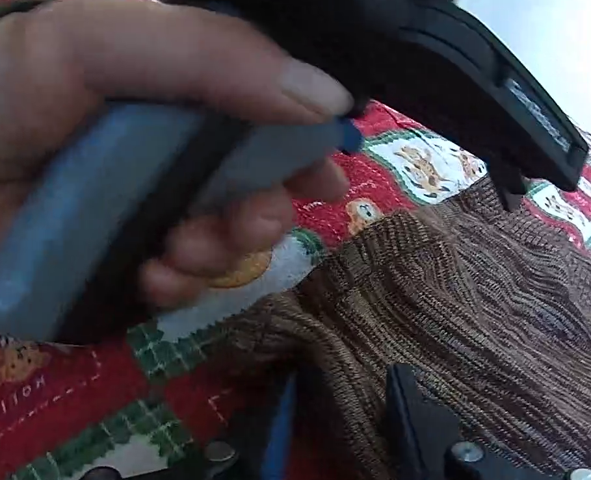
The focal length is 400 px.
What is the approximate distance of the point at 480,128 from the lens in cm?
10.5

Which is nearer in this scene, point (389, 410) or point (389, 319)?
point (389, 410)

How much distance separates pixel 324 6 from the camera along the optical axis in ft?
0.23

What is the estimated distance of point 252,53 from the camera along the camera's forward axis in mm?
71

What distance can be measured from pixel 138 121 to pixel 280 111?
31mm

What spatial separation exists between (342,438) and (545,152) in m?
0.10

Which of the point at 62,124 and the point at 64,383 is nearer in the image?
the point at 62,124

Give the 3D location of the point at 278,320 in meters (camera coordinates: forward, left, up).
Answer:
(0.121, 0.005, -0.025)

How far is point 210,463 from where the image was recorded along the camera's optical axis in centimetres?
7.0

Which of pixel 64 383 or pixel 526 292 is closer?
pixel 64 383

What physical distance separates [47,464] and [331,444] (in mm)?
83

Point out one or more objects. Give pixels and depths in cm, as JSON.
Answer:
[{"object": "brown knit garment", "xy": [548, 343], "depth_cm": 14.4}]

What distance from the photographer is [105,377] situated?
10.6cm

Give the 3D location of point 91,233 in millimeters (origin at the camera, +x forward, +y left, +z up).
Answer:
(83, 47, 2)

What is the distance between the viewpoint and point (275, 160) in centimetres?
10.4

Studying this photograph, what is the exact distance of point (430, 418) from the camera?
0.279 ft

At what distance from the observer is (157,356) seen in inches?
4.55

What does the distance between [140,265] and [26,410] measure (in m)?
0.06
